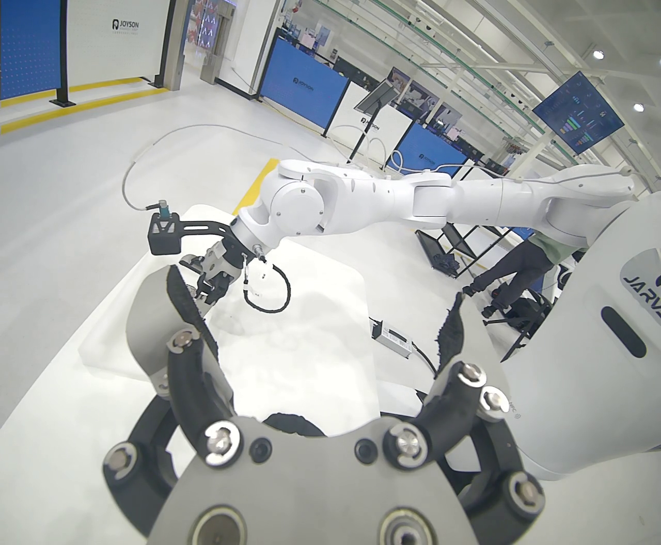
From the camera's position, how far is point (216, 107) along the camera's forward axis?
10.629 ft

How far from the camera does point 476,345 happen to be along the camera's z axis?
3.65 inches

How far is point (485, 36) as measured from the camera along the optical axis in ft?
12.60

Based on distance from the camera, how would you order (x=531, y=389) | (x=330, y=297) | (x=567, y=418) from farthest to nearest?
(x=330, y=297)
(x=531, y=389)
(x=567, y=418)

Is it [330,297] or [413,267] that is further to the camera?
[413,267]

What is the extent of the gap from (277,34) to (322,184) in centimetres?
527.5

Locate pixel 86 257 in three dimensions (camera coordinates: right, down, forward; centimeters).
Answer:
(-108.8, -9.4, 111.3)

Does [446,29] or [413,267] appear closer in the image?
[413,267]

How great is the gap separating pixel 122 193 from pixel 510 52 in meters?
6.15

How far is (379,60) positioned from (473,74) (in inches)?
74.14

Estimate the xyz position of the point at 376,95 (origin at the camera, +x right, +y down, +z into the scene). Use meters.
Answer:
(0.509, -1.533, 2.016)

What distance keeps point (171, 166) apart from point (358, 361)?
6.900 feet

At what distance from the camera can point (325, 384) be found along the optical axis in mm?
527

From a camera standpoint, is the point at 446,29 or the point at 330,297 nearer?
the point at 330,297

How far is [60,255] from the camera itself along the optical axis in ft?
3.48

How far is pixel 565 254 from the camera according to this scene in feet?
6.97

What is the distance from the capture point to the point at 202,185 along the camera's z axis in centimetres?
192.4

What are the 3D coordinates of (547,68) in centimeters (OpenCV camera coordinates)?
(360.3, -324.9, 339.6)

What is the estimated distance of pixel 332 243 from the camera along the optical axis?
224.3 centimetres

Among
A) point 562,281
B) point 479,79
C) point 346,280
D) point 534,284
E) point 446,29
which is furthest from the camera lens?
point 479,79

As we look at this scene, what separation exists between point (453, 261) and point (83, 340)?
3215 millimetres

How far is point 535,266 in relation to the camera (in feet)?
7.48

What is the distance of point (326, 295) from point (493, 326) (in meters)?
2.67
